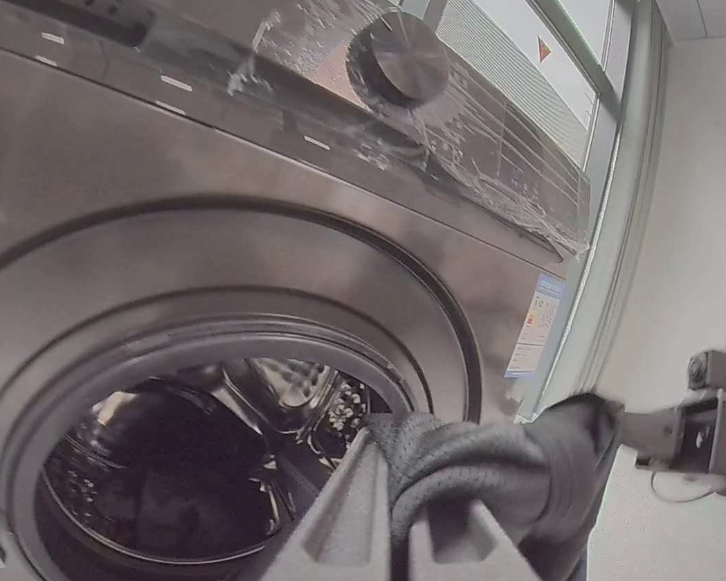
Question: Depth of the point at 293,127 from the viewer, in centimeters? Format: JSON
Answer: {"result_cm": 16.8}

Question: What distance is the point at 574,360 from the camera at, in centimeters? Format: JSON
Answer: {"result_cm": 183.0}

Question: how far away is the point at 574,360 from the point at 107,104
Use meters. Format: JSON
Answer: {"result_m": 2.191}

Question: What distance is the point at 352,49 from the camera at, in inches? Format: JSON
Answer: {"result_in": 6.5}

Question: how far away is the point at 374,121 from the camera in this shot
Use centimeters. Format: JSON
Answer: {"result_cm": 18.4}

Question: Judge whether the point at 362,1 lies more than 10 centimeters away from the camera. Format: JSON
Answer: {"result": true}

